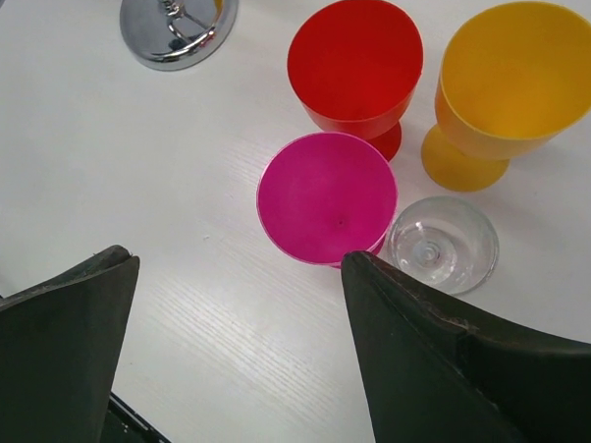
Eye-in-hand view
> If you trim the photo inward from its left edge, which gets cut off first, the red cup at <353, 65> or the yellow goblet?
the red cup
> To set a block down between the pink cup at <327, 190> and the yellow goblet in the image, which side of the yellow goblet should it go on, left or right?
left
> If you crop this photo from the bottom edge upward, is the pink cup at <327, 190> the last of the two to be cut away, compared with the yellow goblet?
no
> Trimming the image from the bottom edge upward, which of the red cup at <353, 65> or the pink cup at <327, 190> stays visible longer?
the red cup
